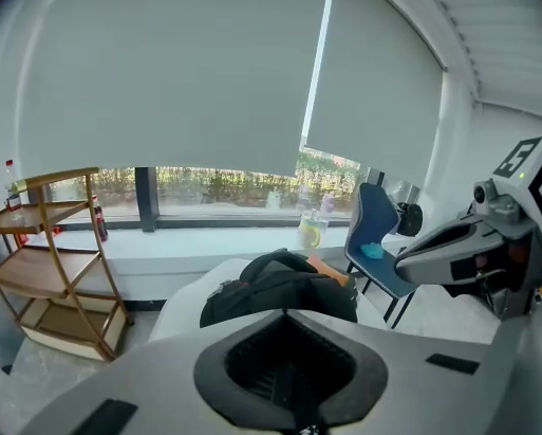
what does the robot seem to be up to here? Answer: possibly handling the black bag
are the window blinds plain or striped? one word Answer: plain
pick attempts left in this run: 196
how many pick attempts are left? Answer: 196 pick attempts
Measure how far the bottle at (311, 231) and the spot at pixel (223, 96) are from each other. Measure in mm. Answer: 901 millimeters.
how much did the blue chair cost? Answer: can't tell from the photo
